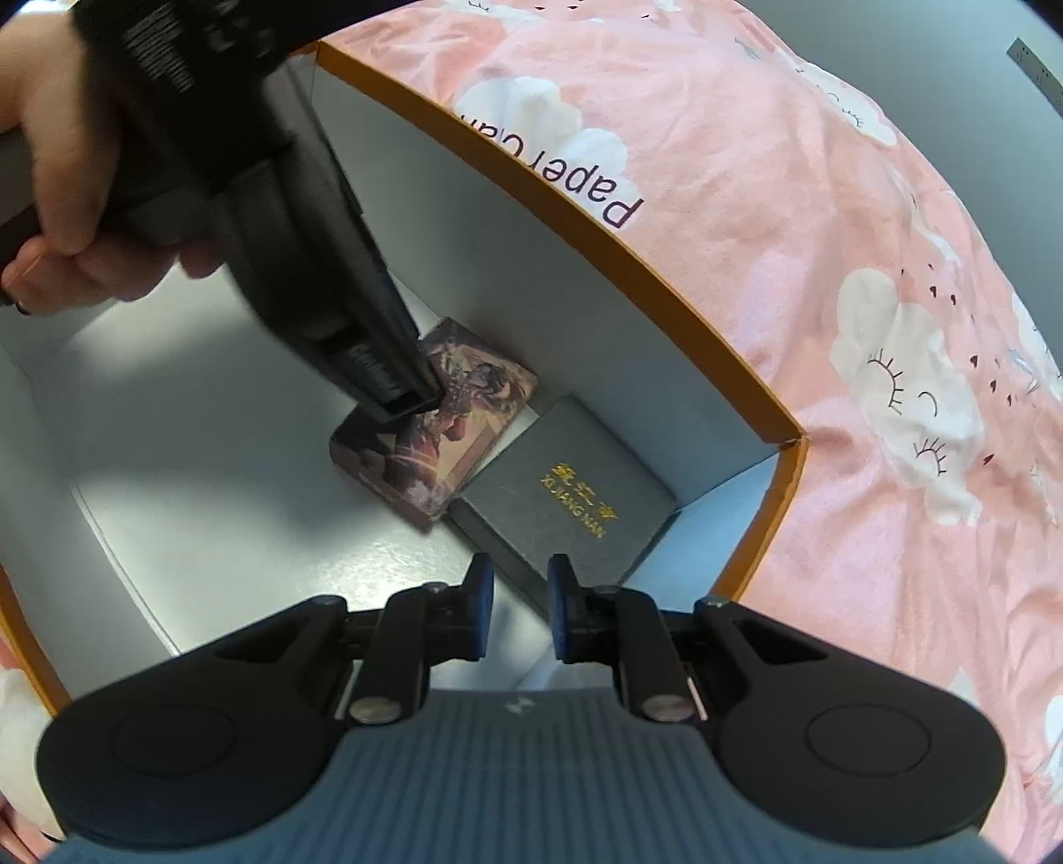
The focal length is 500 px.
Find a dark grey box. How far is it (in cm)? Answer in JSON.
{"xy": [566, 487], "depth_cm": 21.0}
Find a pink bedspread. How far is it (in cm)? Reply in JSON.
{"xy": [765, 187], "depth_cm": 24.8}
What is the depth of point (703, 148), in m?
0.252
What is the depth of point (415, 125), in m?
0.179
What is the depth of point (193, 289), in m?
0.222
